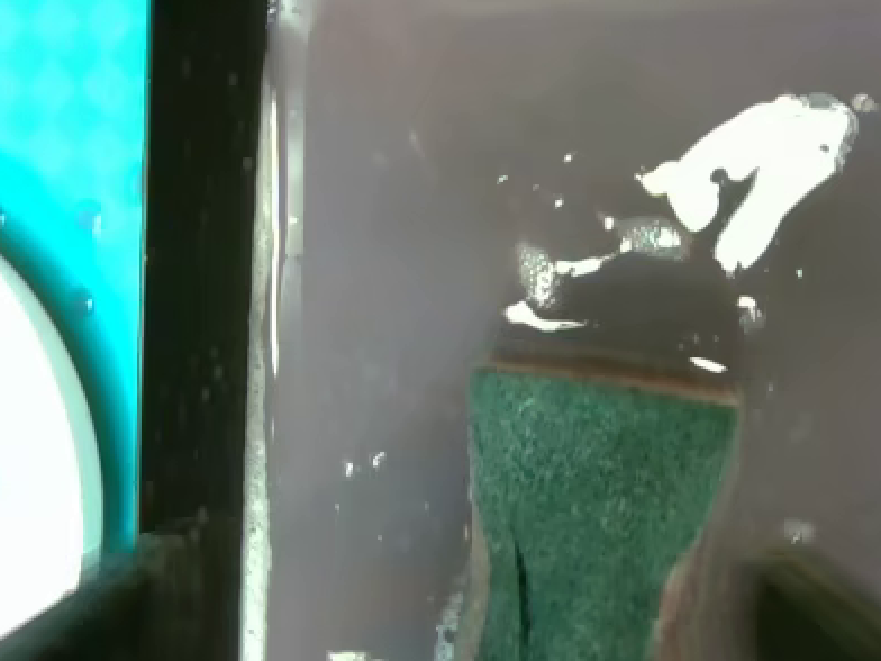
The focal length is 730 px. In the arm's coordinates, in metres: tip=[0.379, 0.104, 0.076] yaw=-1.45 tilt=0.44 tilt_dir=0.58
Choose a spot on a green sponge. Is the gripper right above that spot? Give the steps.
Green sponge: pixel (603, 444)
Going straight down, the gripper lands at: (511, 467)
Offset right in the image ≈ 0.018 m
Offset up in the image ≈ 0.006 m
Image right, in the arm's axes = (cos(yaw), sin(yaw)) = (cos(-1.45), sin(-1.45)) = (0.121, -0.993)
Image up, in the arm's axes = (-sin(yaw), cos(yaw)) = (0.993, 0.121)
Move = offset right · image right + offset up · image up = 0.018 · (0.121, -0.993) + 0.006 · (0.993, 0.121) = (0.008, -0.017) m
Target = tip + move = (0.379, 0.104) + (0.008, -0.017) = (0.387, 0.087) m
Distance to move = √(0.008² + (-0.017)²) = 0.019 m
Lined up (within 0.02 m)? 0.019 < 0.02, so yes
